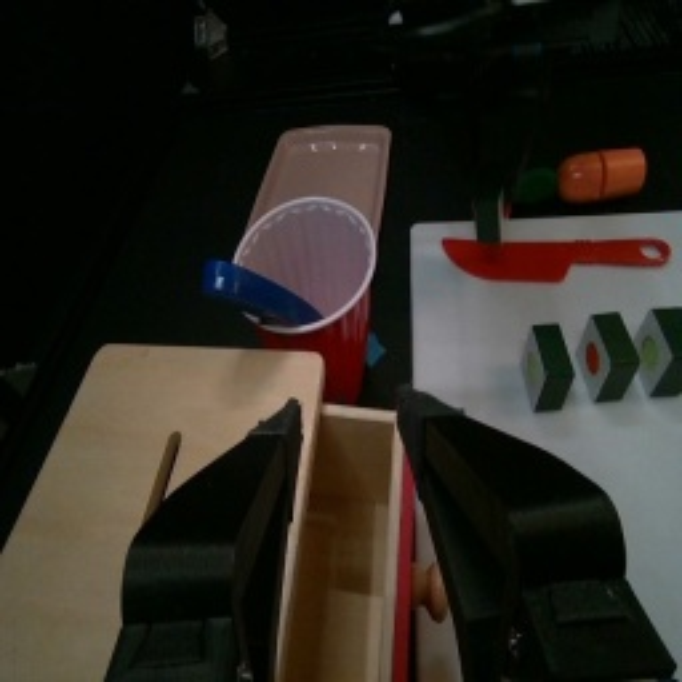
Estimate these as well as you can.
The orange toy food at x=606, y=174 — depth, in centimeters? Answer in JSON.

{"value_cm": 37.9}

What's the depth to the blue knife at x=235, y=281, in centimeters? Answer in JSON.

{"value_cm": 19.4}

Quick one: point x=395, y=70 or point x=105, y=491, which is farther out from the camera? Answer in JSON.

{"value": "point x=395, y=70"}

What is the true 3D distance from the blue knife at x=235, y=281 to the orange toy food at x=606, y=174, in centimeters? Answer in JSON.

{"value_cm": 36.2}

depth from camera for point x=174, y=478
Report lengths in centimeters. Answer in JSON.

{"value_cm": 19.6}

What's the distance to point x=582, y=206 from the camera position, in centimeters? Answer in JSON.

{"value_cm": 40.1}

